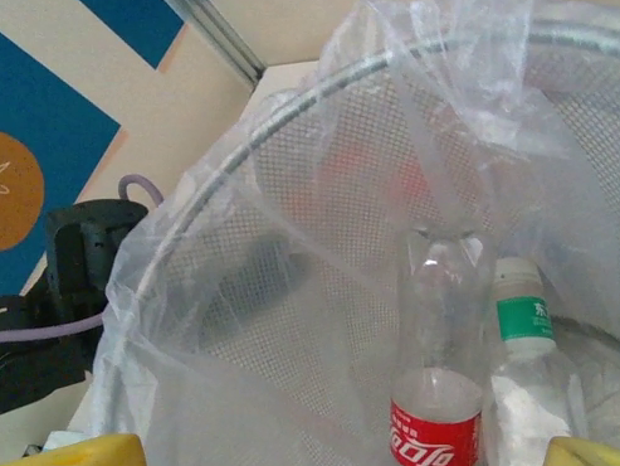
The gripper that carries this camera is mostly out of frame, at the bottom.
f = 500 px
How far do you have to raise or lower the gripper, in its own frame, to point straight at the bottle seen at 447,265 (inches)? Down 1.7 inches.
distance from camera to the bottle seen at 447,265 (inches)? 11.0 inches.
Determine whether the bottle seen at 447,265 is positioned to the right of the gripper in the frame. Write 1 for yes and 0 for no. 1
